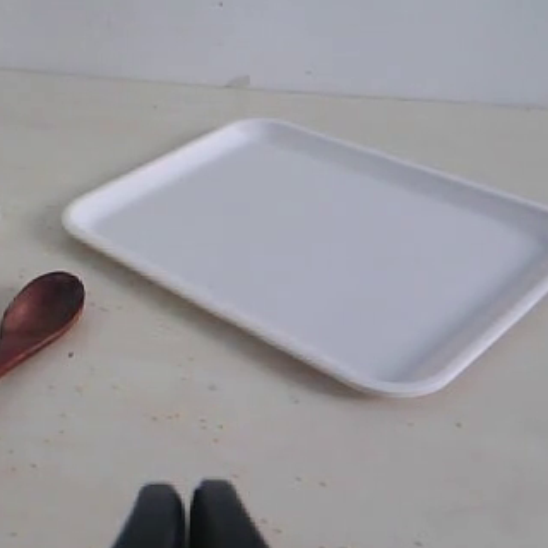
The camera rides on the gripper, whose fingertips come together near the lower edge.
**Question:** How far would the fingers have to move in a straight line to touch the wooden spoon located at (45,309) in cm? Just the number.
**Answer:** 33.1

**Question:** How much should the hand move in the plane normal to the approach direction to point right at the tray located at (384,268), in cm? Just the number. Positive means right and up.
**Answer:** 11.0, -6.5

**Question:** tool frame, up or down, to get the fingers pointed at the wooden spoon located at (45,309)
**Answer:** down

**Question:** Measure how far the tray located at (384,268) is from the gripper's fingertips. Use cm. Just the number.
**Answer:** 36.4

